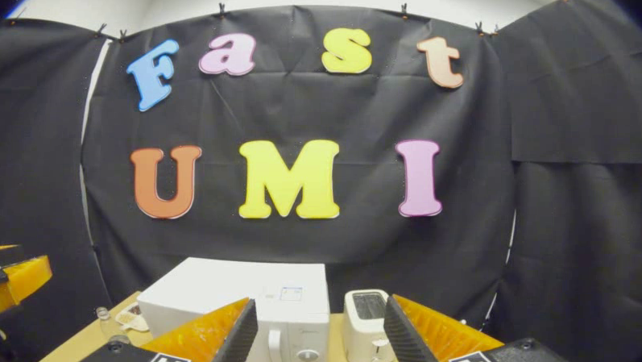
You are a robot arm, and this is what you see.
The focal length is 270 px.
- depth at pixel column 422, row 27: 915 mm.
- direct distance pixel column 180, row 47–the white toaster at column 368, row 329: 1353 mm.
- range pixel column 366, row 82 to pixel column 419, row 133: 300 mm.
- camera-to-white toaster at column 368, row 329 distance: 488 mm.
